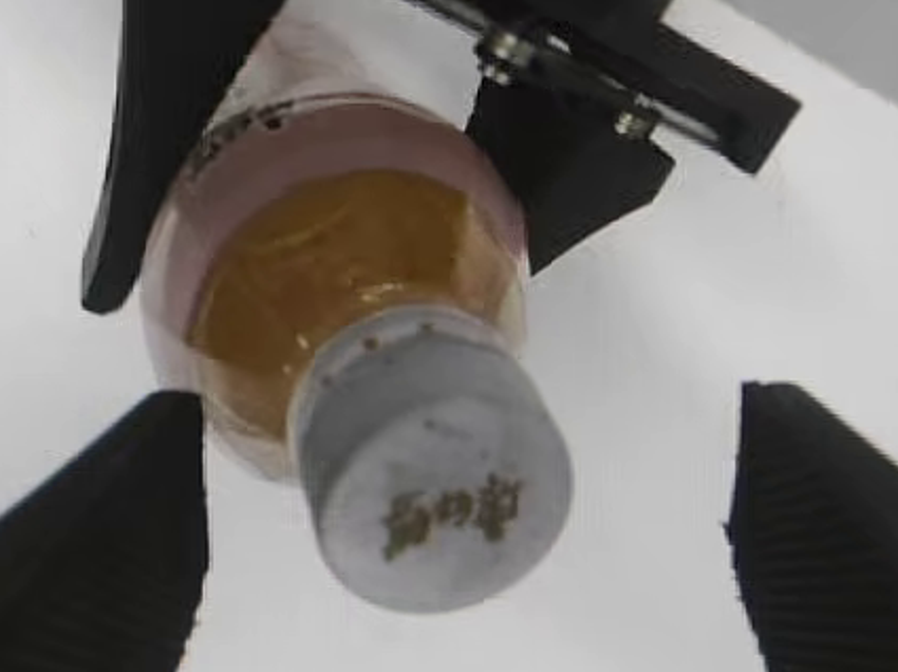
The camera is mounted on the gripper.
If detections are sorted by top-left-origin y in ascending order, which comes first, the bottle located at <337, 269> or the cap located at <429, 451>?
the bottle
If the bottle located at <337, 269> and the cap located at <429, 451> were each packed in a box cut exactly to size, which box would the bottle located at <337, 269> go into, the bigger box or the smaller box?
the bigger box
